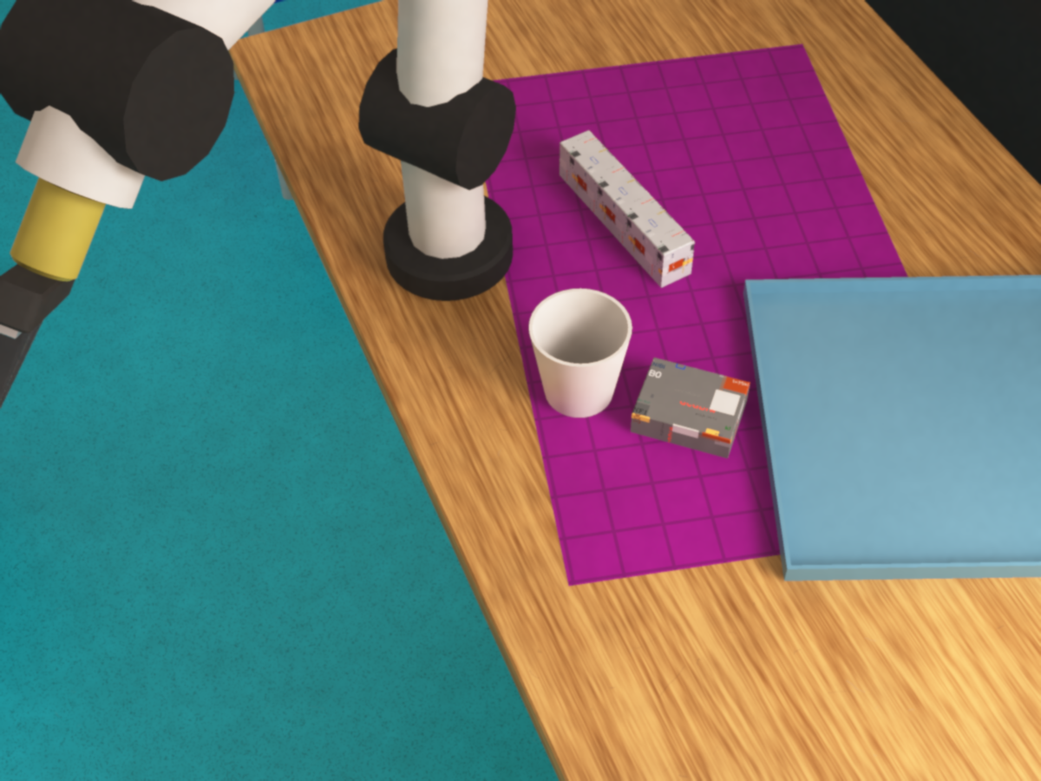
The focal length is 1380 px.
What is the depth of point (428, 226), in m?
1.259
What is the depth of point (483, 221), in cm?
129.3
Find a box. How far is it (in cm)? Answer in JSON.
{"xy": [626, 208], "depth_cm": 130.9}
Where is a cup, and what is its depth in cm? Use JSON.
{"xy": [579, 340], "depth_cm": 122.7}
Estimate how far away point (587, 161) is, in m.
1.350
